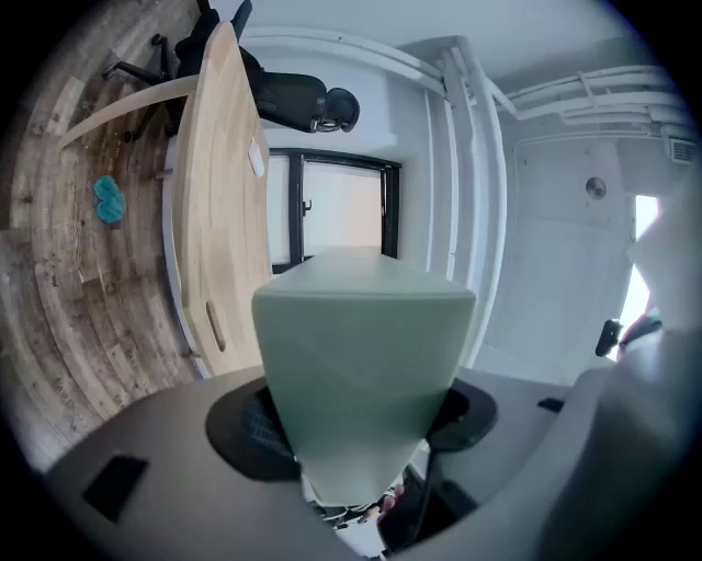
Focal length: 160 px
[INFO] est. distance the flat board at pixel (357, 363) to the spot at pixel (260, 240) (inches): 29
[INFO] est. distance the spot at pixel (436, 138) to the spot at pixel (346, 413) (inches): 64
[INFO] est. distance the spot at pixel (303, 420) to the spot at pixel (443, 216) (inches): 54
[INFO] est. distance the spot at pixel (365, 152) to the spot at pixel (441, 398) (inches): 56
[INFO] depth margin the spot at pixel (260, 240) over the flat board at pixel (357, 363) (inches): 24
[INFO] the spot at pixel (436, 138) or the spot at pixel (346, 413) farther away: spot at pixel (436, 138)
